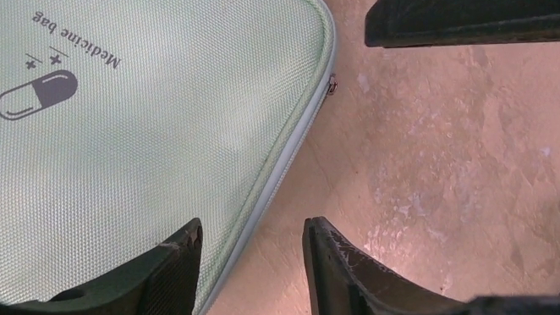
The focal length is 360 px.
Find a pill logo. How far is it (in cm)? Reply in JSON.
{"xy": [51, 88], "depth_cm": 18.7}
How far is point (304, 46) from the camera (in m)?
0.194
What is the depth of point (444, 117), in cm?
28.1
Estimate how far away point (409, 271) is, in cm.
26.2
